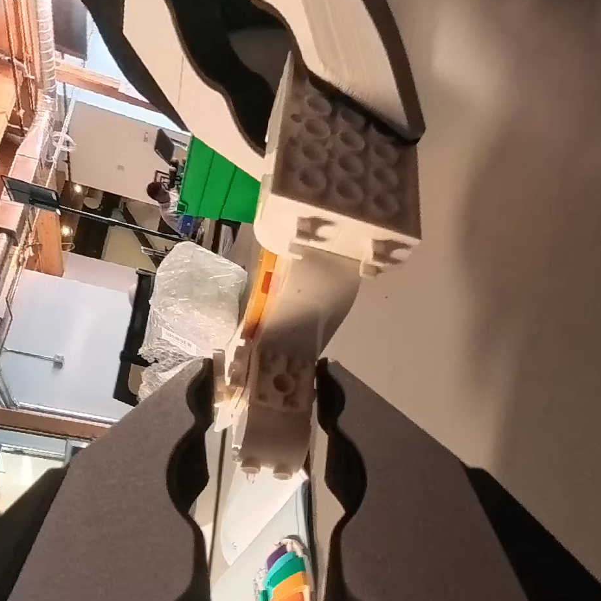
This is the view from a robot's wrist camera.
<question>Pick the nearer of point <400, 221> and point <527, 537>.</question>
<answer>point <527, 537></answer>
<question>Estimate how far point <400, 51> lies from point <527, 537> in the physical scene. Answer in centimeters.</question>
<answer>10.5 cm</answer>
<question>distance from camera to point <490, 232>? Answer in centimeters.</question>
<answer>19.3 cm</answer>
<question>What distance is point <413, 402> from the camera at? Answer in centimeters.</question>
<answer>20.7 cm</answer>
<question>Using depth, how far is point <400, 221> from point <511, 418>? Answer in centimeters.</question>
<answer>7.4 cm</answer>
<question>Depth check: is point <524, 535> in front of point <511, 418> from the camera's point of view?</question>
<answer>yes</answer>
<question>Give me the depth of point <400, 51>. Answer in centimeters.</question>
<answer>13.1 cm</answer>
<question>Please determine how far apart point <524, 535> and point <413, 402> are. Answer in centimeters.</question>
<answer>13.0 cm</answer>
